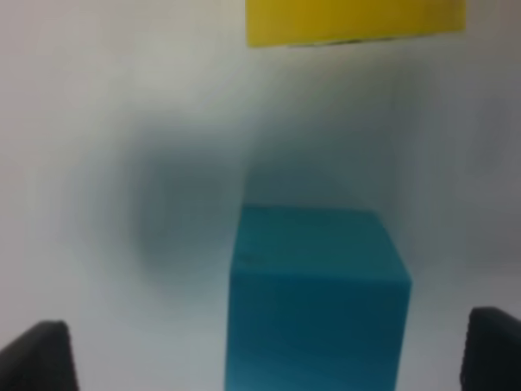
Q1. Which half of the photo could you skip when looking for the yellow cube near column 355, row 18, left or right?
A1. left

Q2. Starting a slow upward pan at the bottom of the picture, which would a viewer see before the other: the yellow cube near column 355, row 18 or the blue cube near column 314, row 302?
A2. the blue cube

